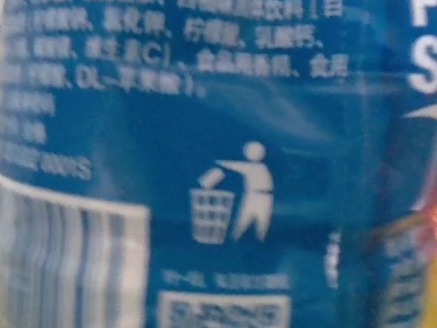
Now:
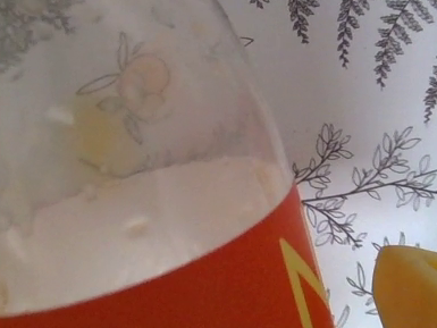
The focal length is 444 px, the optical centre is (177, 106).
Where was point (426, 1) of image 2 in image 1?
out of view
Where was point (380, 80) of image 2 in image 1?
out of view
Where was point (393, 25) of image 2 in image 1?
out of view
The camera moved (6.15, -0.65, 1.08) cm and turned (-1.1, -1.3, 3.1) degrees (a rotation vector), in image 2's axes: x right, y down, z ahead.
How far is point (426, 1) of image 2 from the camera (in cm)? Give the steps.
Same point in image 1: out of view, so can't triangulate
Depth ≈ 11.8 cm
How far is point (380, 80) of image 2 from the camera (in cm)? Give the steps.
Same point in image 1: out of view, so can't triangulate
Depth ≈ 11.7 cm
